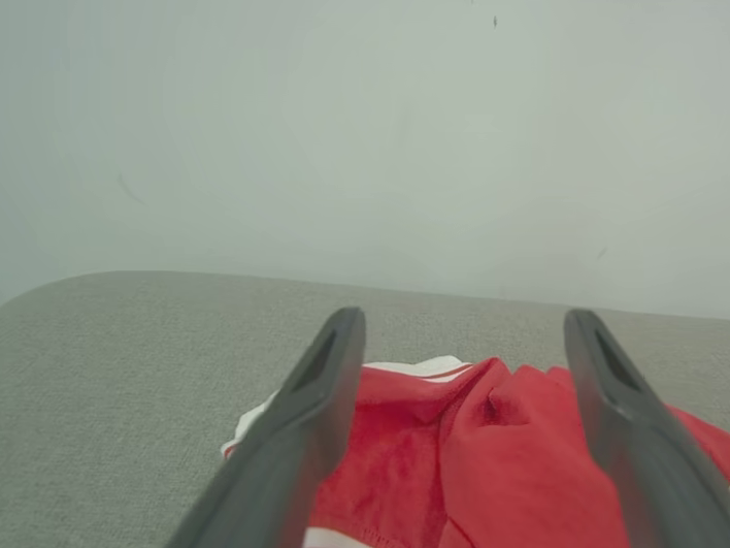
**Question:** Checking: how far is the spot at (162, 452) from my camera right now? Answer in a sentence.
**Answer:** The camera sees the spot at (162, 452) at a depth of 273 millimetres.

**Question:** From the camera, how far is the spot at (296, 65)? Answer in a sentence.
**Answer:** The distance between the lens and the spot at (296, 65) is 575 millimetres.

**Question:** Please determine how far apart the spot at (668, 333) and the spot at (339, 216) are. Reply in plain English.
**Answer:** Straight-line distance, the spot at (668, 333) to the spot at (339, 216): 395 millimetres.

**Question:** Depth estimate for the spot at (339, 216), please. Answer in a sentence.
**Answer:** The spot at (339, 216) is at a depth of 631 millimetres.

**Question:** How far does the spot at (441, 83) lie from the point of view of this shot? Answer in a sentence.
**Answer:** In this image, the depth of the spot at (441, 83) is roughly 564 millimetres.

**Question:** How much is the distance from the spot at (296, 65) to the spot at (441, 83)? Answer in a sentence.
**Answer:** Taking depth into account, the spot at (296, 65) and the spot at (441, 83) are 161 millimetres apart.

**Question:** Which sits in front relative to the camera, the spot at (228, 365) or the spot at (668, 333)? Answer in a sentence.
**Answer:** Comparing how far the spot at (228, 365) and the spot at (668, 333) are from the camera, the nearer is the spot at (228, 365).

